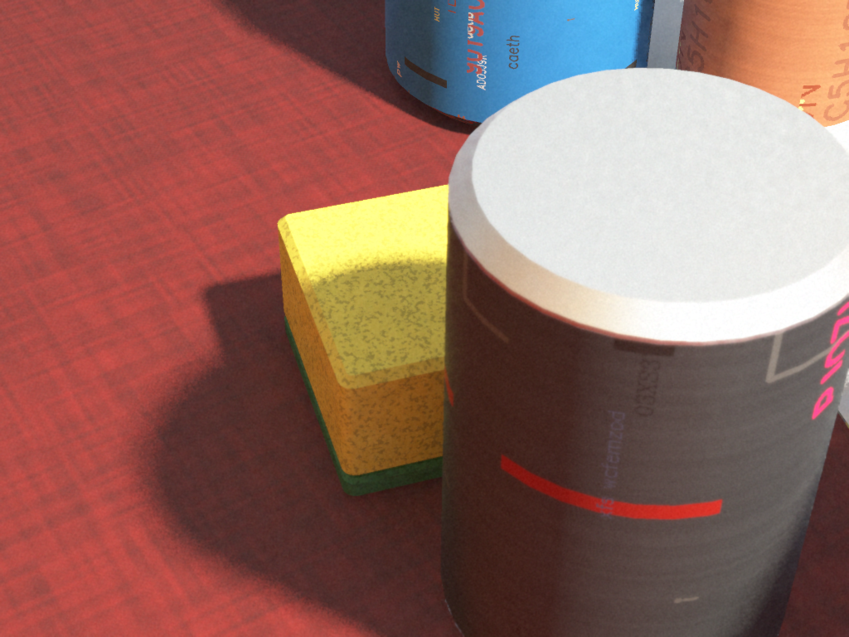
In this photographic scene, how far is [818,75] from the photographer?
42.7cm

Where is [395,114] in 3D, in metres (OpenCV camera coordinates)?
(-0.009, -0.061, 0.471)

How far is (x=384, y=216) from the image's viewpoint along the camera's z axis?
14.73 inches

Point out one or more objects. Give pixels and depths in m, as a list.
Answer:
- can (639, 357): 0.245 m

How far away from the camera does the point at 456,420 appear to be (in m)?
0.289

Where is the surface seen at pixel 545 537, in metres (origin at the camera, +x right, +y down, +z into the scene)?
(0.022, 0.039, 0.281)

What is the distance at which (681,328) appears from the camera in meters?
0.242

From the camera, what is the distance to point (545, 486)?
272 mm

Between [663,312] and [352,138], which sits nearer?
[663,312]

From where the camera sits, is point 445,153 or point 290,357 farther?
point 445,153

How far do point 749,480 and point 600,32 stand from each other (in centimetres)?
20.4

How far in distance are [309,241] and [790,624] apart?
138 millimetres

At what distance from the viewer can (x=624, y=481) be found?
26.4 centimetres

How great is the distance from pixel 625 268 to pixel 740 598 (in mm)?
79

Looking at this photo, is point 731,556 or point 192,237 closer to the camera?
point 731,556

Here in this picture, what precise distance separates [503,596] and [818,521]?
0.299 feet

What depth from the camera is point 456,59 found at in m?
0.445

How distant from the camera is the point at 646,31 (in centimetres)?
46.0
